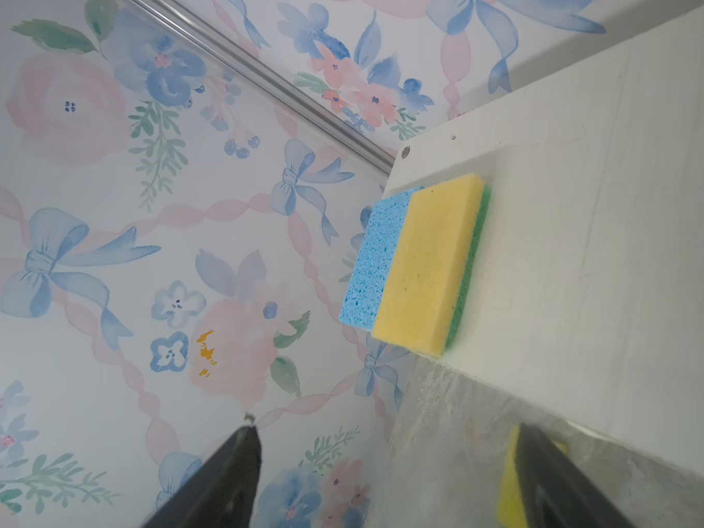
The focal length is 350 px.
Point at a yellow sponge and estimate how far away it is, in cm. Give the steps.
Position in the image: (418, 302)
Endpoints: (406, 347), (453, 179)
Apparent size = √((453 − 406)² + (347 − 179)²) = 174 px
Real size ≈ 11.5 cm
Distance from the camera = focal length × real size / apparent size = 350 × 11.5 / 174 = 23.1 cm
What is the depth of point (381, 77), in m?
0.551
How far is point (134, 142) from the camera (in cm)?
54.8
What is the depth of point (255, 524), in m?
0.649
